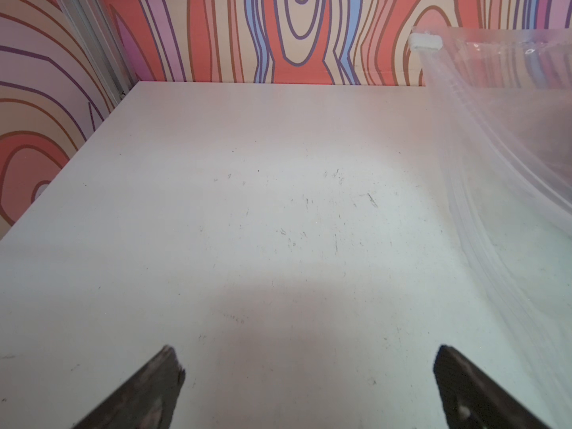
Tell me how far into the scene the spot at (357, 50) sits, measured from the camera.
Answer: 37.7 cm
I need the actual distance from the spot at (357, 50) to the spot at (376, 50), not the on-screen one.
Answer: 2.8 cm
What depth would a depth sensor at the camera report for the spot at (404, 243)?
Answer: 20.9 cm
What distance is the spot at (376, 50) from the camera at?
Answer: 37.4 cm
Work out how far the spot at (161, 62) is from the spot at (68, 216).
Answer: 27.1 cm
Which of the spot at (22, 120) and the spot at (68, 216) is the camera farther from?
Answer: the spot at (22, 120)
